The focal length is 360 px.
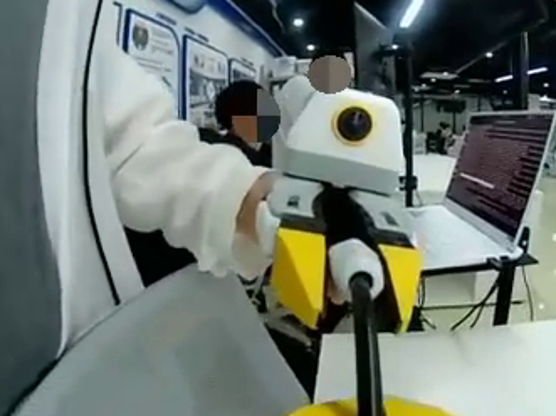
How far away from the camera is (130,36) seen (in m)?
1.861

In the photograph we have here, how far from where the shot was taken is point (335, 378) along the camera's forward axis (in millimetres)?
475

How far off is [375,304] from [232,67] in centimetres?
364.7

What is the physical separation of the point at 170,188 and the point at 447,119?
469.7 centimetres

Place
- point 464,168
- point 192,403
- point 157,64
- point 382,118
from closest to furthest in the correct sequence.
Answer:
1. point 382,118
2. point 192,403
3. point 464,168
4. point 157,64

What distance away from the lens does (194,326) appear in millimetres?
345

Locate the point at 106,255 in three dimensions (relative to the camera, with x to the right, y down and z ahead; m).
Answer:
(-0.165, 0.039, 0.306)

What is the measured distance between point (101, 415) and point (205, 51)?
3.074 metres

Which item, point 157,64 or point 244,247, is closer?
point 244,247

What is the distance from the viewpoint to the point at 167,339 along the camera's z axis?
30.6cm

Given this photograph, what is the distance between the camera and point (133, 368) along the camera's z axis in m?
0.259

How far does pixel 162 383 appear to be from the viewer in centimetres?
27.7

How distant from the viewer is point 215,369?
340 millimetres

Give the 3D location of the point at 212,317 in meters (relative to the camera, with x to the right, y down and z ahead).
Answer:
(-0.076, 0.116, 0.372)

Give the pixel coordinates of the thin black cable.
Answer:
(365, 341)

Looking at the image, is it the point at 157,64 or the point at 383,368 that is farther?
the point at 157,64

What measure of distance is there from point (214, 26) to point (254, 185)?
123.77 inches

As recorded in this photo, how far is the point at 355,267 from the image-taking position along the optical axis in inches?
5.10
